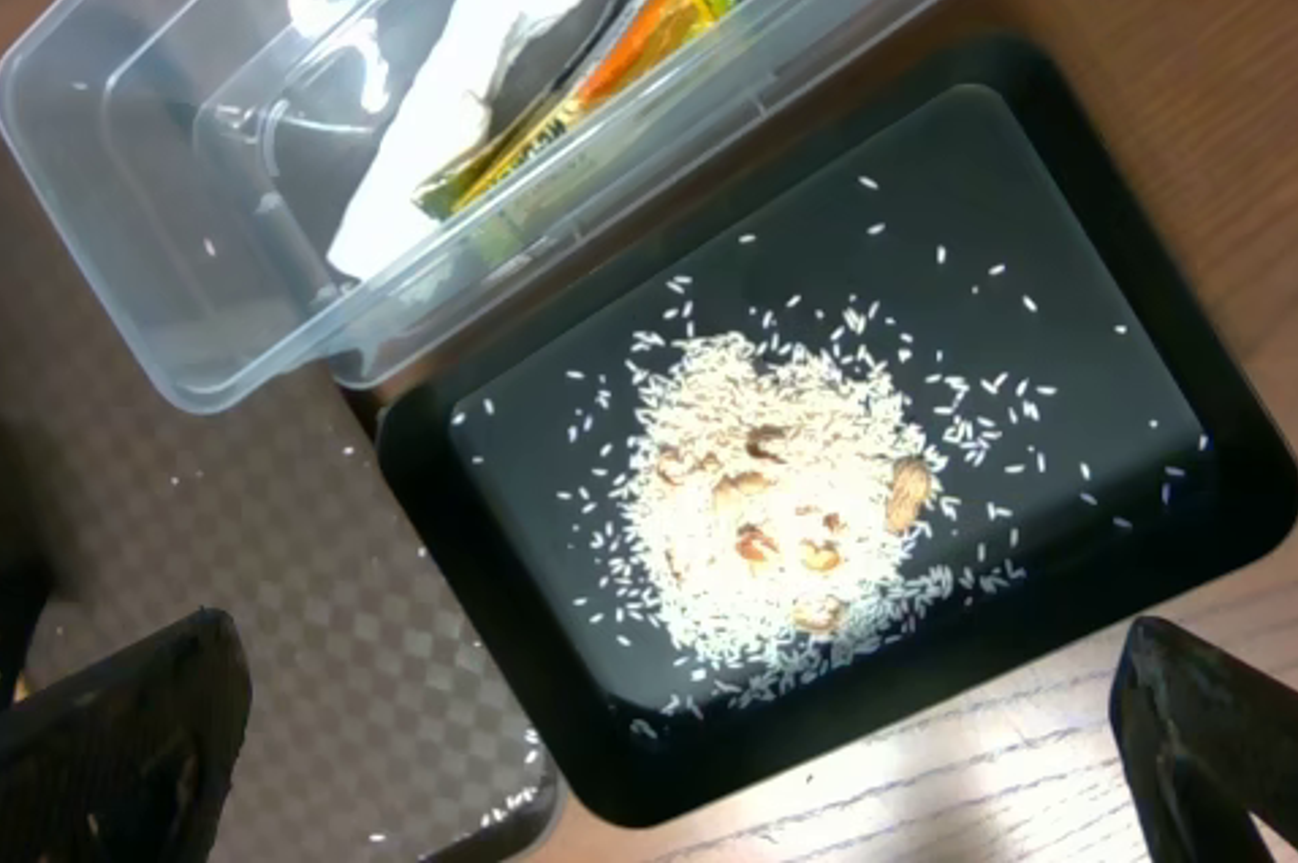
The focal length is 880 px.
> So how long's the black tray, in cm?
28.3
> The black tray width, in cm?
19.9
